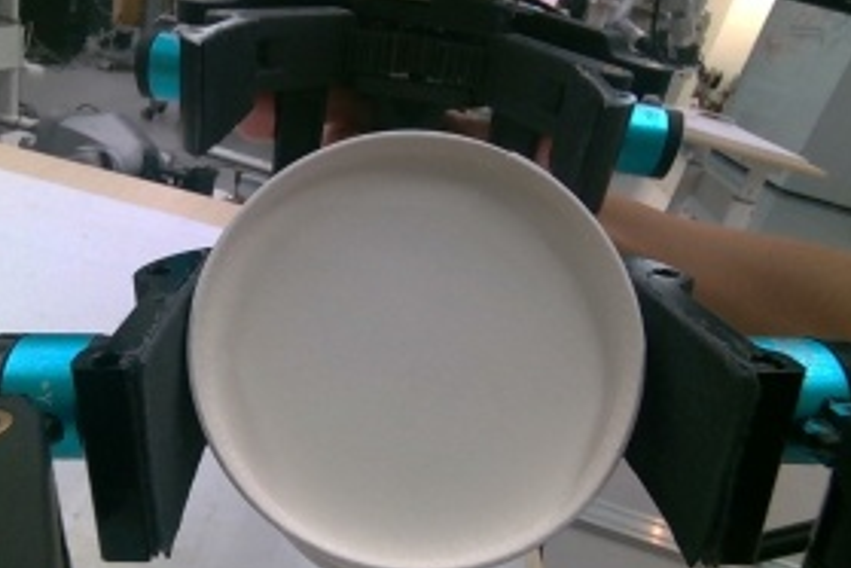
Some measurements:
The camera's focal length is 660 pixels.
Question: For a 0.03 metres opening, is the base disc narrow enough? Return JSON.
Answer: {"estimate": false}

